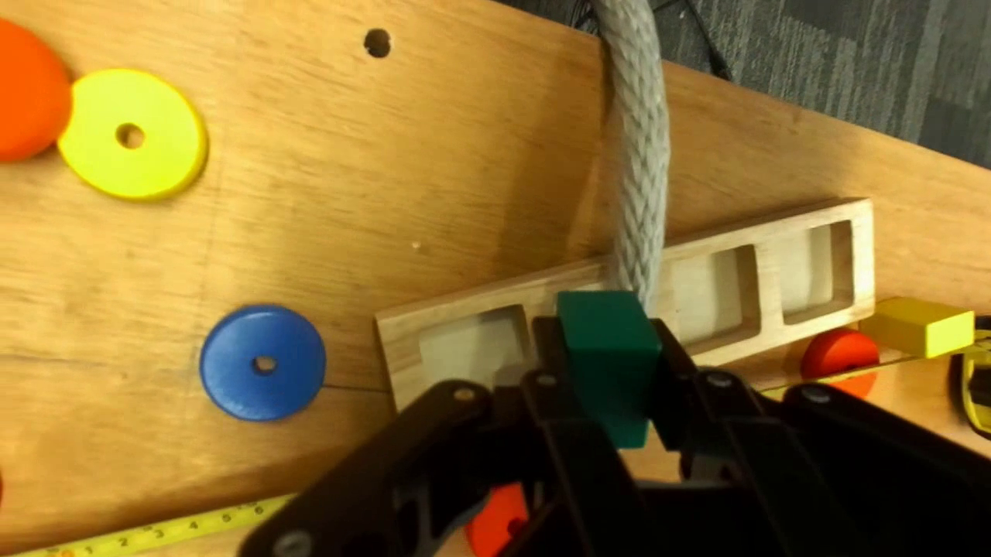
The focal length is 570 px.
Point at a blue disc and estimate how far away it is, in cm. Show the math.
Position in the image: (263, 357)
Edges: (262, 305), (262, 420)
Apparent span = 420 - 305 = 115 px
Actual span: about 3.7 cm
Depth = focal length * actual span / apparent span = 570 * 3.7 / 115 = 18.3 cm
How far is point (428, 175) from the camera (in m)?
0.193
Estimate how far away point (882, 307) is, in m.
0.257
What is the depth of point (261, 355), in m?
0.180
